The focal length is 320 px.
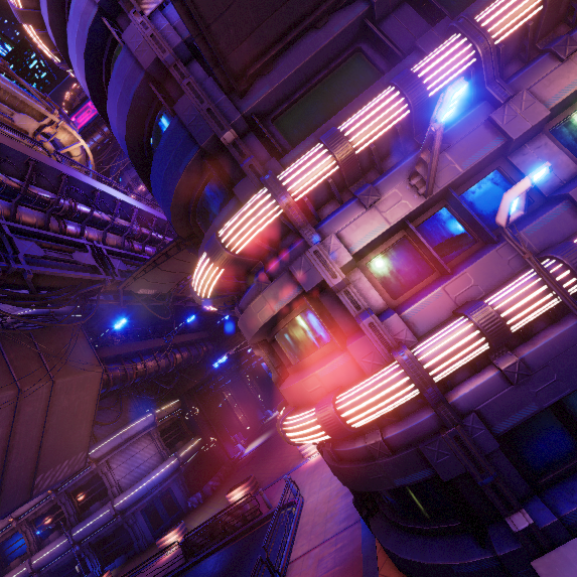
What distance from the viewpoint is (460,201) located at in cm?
723

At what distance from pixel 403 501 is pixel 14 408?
13.9 meters

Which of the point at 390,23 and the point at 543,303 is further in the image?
the point at 390,23

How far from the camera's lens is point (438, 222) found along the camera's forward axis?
25.7 ft

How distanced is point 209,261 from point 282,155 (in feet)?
11.2

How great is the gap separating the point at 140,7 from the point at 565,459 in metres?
15.4

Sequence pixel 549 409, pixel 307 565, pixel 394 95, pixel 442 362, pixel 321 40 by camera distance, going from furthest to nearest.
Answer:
pixel 307 565 > pixel 321 40 > pixel 549 409 > pixel 394 95 > pixel 442 362

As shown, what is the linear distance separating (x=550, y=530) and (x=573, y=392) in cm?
265

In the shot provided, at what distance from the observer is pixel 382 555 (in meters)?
9.52

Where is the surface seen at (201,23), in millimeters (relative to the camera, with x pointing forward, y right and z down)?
(6226, -1745, -5325)

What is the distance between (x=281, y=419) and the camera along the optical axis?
880 centimetres

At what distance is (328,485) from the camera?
15.7 m

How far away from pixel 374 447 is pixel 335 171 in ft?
20.6

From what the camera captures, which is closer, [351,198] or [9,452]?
[351,198]

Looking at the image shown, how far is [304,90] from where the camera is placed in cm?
850

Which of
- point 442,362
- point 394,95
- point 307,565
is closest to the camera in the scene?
point 442,362

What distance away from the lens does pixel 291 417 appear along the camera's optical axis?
8.42 metres

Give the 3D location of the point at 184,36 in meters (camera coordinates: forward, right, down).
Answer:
(8.72, -2.93, -7.09)

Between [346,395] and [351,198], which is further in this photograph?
[351,198]

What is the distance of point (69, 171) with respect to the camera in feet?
48.3

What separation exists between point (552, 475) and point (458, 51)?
8953 millimetres

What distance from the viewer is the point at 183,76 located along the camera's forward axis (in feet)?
28.0

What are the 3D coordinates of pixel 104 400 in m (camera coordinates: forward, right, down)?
(29.51, -16.98, 10.23)
